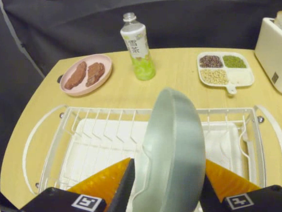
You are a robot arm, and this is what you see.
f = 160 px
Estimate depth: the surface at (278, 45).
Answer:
0.256 meters
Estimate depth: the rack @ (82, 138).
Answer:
0.368 meters
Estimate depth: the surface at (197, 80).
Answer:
0.431 meters
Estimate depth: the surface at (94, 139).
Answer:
0.360 meters
